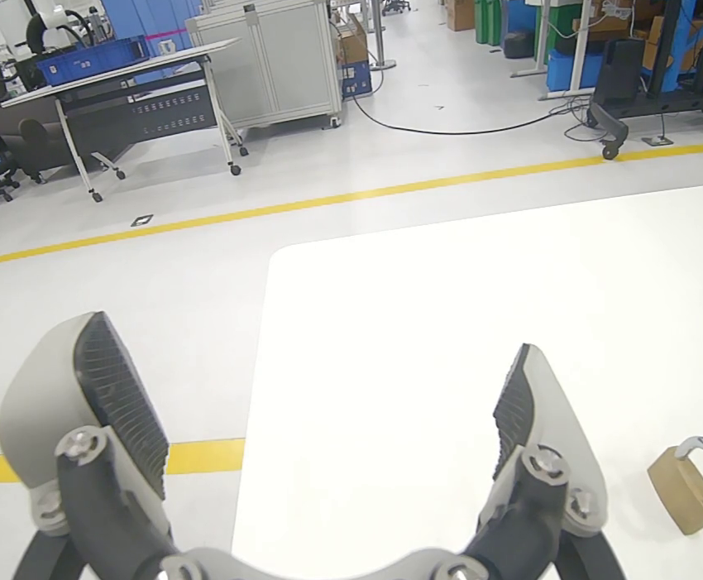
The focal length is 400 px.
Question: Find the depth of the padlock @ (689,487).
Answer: 8.9 in

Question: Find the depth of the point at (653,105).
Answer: 87.6 in

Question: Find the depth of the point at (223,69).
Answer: 117.5 in

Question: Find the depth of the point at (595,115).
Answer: 87.6 in

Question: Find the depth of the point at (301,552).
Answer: 9.7 in

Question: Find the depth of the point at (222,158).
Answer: 121.5 in

